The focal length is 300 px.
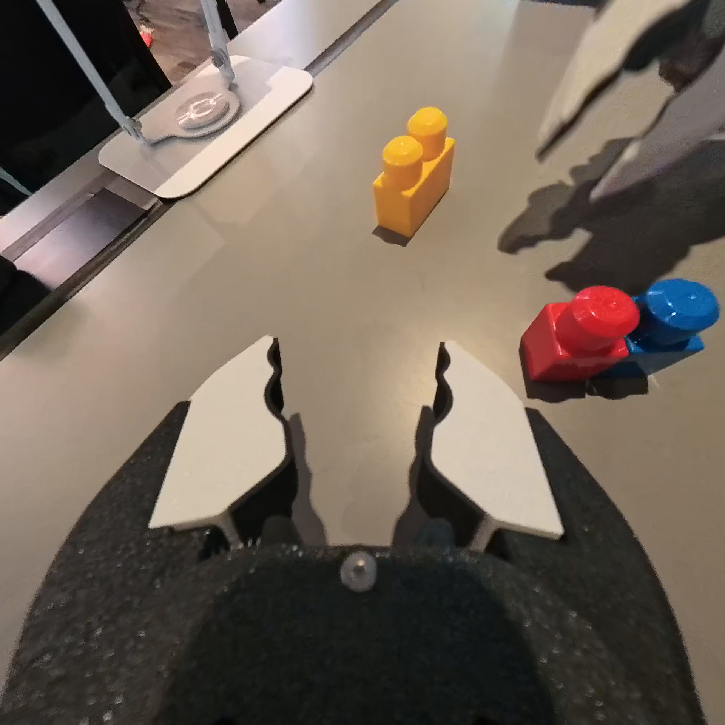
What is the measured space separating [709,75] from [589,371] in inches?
5.29

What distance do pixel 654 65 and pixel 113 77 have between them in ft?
3.718

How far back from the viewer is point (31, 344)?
250 millimetres

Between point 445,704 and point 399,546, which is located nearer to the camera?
point 445,704

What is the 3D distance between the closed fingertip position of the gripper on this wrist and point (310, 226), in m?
0.164

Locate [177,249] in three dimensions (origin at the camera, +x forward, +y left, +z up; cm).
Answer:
(27.2, 16.5, 10.1)

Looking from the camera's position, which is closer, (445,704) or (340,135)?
(445,704)

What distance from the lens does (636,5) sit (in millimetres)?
136

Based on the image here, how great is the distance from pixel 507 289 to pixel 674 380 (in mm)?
105

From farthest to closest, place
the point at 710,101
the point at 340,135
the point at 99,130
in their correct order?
the point at 99,130 → the point at 340,135 → the point at 710,101

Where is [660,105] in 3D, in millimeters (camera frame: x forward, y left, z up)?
(259, -253, 219)

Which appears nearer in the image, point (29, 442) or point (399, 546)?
point (399, 546)

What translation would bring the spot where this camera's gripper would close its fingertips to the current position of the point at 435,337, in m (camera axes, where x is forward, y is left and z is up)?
(0.060, -0.050, 0.007)

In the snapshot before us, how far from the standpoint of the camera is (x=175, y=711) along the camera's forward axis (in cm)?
3.7

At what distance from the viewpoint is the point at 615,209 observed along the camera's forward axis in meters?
0.223

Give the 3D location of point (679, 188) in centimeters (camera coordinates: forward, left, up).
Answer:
(22.3, -23.2, 12.7)

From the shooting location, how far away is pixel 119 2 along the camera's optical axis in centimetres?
71.4

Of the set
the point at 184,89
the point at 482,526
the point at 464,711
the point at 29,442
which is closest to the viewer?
the point at 464,711

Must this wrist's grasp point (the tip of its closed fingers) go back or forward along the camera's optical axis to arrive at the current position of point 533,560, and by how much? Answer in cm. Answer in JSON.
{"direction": "back", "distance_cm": 8.8}

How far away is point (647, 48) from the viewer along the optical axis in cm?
15.0

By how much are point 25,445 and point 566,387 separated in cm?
36.1

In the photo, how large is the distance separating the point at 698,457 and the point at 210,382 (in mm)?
232

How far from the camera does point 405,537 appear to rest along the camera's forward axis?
161 mm

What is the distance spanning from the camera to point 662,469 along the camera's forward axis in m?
0.156

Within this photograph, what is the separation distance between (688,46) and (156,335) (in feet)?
1.214

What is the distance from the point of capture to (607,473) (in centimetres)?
15.9

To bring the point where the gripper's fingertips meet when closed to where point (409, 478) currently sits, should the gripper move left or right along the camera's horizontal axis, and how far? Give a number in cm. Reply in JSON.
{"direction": "right", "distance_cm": 2.7}
